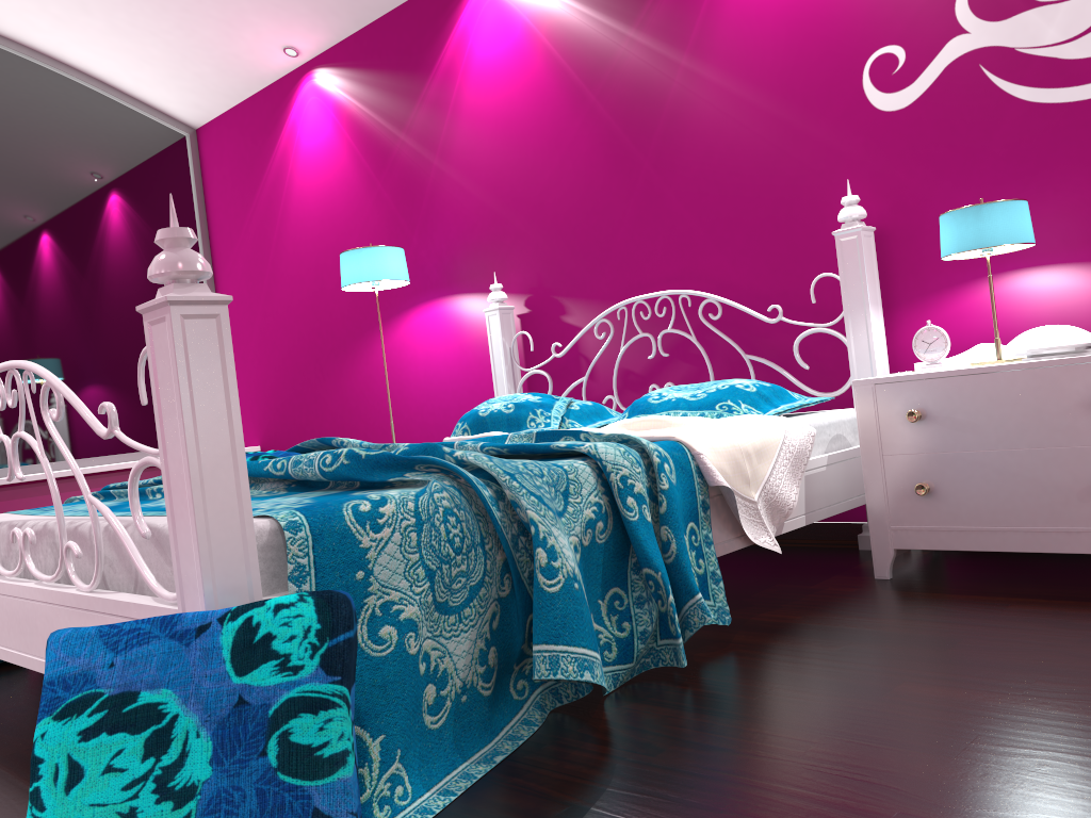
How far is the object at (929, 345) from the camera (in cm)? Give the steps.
Edges: (943, 329), (919, 359)
Actual size ≈ 10.9 cm
Size in pixels = sqrt((943 - 919)^2 + (359 - 329)^2) = 38 px
Focal length ≈ 940 px
Distance from the camera = focal length * actual size / size in pixels = 940 * 10.9 / 38 = 269.6 cm
